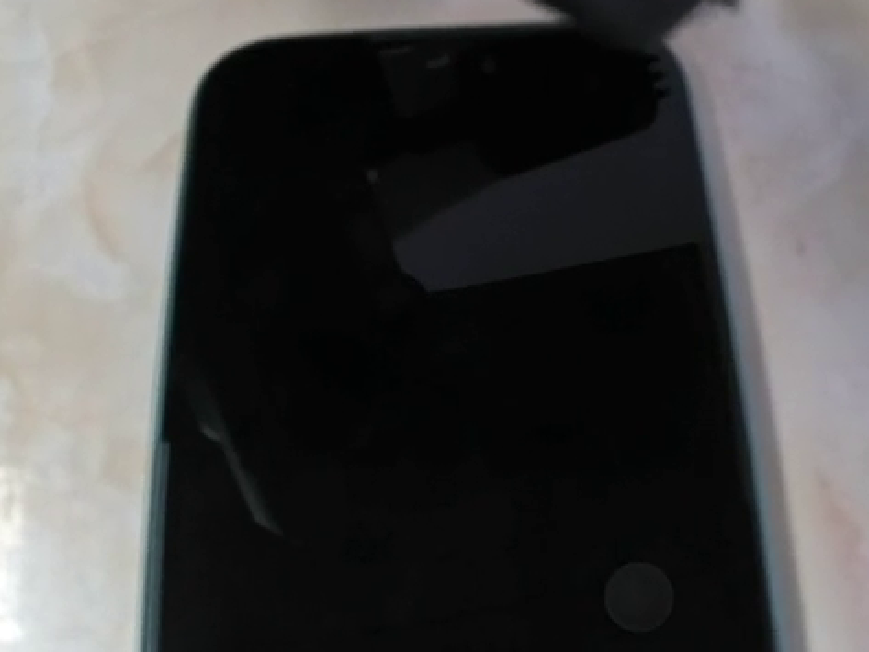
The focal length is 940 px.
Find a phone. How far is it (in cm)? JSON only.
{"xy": [465, 504], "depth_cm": 10.6}
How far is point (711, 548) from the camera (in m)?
0.10
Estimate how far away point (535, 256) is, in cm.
12.0
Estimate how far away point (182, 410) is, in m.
0.11
